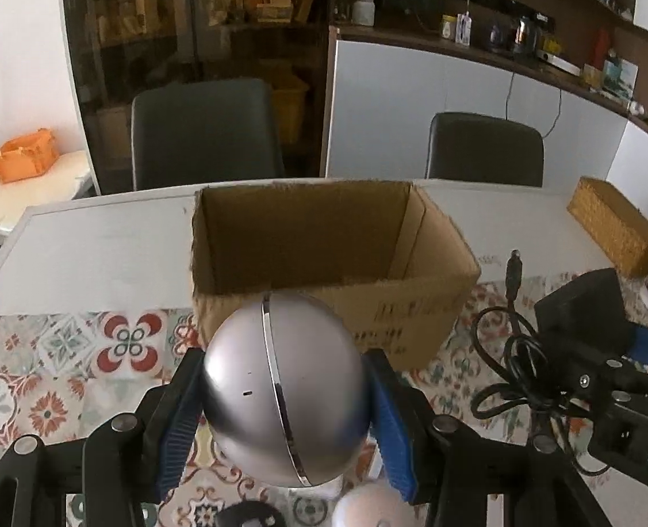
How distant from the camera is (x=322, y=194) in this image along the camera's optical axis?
1.199 ft

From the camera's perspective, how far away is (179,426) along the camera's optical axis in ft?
0.253

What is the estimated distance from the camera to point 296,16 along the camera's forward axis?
91.7 cm

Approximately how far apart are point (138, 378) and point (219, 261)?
16.4 cm

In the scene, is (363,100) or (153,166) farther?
(363,100)

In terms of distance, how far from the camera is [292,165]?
1.293 meters

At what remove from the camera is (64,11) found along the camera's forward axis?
651 millimetres

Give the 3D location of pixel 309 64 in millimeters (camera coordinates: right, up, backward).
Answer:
(-34, 688, -1088)

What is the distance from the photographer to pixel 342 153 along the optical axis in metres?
1.113

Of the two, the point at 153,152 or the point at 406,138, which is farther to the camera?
the point at 406,138

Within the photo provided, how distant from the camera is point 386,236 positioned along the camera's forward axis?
0.413 meters

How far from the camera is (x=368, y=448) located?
306mm

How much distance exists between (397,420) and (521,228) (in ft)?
2.194

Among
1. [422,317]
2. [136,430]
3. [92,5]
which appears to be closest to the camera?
[136,430]

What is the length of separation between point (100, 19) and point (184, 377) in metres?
1.253

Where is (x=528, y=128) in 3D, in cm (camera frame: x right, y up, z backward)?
(52.6, 33.7, -74.3)

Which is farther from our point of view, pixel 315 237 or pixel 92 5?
pixel 92 5

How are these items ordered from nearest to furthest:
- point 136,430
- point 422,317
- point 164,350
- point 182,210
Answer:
point 136,430, point 422,317, point 164,350, point 182,210

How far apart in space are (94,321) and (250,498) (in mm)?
286

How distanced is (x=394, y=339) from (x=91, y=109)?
120.0 cm

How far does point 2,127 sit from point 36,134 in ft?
0.881

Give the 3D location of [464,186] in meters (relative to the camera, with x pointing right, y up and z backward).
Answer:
(0.307, 0.165, -0.713)

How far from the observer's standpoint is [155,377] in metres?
0.331
